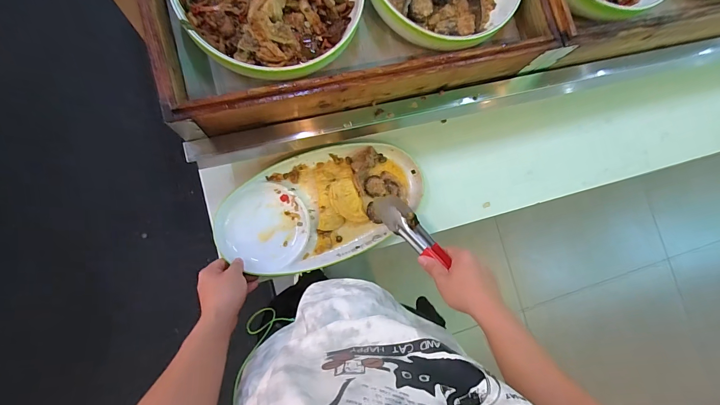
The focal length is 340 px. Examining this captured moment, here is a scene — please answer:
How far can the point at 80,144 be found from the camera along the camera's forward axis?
5.229ft

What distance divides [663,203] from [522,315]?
0.838 metres

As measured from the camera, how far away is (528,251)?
1526 millimetres

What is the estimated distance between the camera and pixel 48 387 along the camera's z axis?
1.436 metres

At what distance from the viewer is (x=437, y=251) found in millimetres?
510

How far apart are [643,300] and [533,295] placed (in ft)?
1.632

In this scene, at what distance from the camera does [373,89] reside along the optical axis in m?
0.475

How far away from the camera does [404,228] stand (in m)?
0.545

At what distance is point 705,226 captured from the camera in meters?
1.544

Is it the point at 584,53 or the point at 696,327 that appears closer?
the point at 584,53

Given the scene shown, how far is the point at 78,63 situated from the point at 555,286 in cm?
234.4

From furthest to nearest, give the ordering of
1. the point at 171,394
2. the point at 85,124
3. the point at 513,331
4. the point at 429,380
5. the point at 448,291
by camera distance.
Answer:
the point at 85,124 → the point at 448,291 → the point at 513,331 → the point at 171,394 → the point at 429,380

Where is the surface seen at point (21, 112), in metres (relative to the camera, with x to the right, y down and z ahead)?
(-1.372, -0.365, 1.387)

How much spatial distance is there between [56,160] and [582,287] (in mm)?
2391

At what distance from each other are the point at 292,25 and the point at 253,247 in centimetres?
34.9

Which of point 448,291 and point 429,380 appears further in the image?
point 448,291

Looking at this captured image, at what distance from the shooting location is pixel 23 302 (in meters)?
1.369

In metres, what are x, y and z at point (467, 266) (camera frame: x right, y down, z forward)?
(0.147, 0.087, 0.468)

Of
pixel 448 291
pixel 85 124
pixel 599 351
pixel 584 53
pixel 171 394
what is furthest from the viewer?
pixel 85 124

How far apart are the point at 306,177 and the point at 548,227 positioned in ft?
4.276

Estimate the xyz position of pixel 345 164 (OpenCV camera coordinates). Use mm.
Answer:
(-27, -70, 626)

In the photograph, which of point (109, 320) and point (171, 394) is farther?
point (109, 320)

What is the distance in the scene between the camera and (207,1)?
1.481 ft
